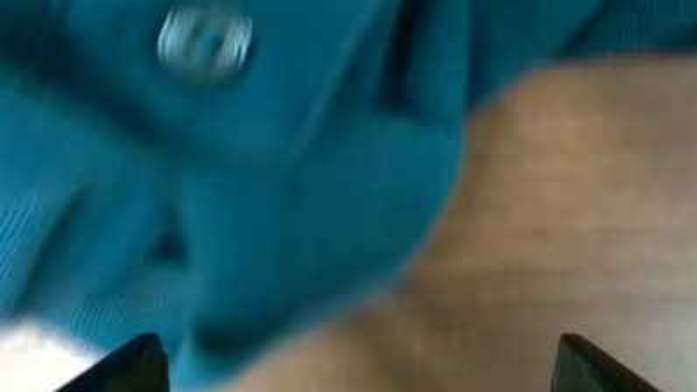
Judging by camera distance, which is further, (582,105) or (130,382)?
(582,105)

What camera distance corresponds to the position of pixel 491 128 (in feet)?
0.465

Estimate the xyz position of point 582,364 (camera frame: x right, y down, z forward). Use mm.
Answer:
(34, 25, 83)

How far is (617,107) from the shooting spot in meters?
0.140

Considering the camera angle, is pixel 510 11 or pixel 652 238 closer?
pixel 510 11

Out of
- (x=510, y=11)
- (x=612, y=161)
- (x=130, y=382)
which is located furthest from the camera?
(x=612, y=161)

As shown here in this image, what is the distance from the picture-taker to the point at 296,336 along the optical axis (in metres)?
0.154

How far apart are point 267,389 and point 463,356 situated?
0.054 meters

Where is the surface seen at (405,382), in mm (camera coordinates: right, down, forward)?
(16, 51, 158)

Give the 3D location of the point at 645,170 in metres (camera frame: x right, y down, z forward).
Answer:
(0.077, -0.007, 0.144)

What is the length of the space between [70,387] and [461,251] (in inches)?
3.90

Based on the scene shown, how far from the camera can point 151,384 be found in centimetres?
9.1

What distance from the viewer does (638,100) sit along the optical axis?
140 mm

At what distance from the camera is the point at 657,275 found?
151 mm

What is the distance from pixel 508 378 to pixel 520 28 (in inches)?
3.70

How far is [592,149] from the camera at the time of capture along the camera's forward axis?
0.469ft

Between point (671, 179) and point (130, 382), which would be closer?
point (130, 382)

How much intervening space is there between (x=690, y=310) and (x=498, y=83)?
0.277 feet

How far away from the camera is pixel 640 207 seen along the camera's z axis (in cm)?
14.7

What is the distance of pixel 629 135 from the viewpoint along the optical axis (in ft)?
0.466

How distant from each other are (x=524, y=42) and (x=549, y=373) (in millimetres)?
90

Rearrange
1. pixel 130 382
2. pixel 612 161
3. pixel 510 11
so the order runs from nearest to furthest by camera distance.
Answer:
pixel 130 382, pixel 510 11, pixel 612 161

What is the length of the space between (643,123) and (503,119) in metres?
0.036
